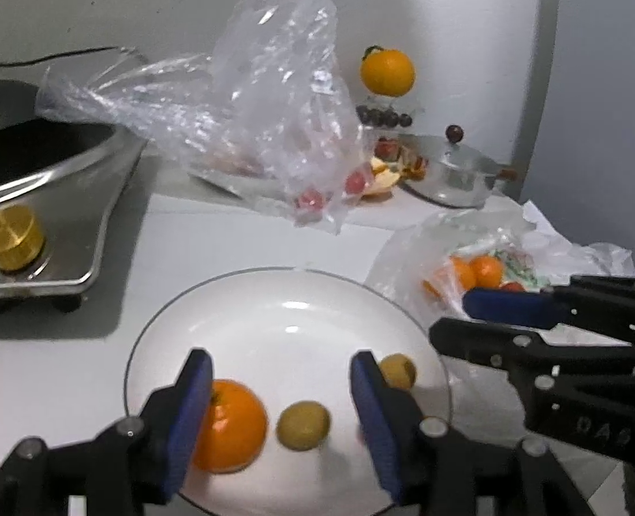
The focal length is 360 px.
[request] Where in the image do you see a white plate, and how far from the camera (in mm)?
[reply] column 281, row 314, 238mm
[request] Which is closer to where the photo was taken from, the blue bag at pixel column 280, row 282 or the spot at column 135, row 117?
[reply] Not in view
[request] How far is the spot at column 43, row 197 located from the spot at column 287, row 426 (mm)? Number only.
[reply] 238
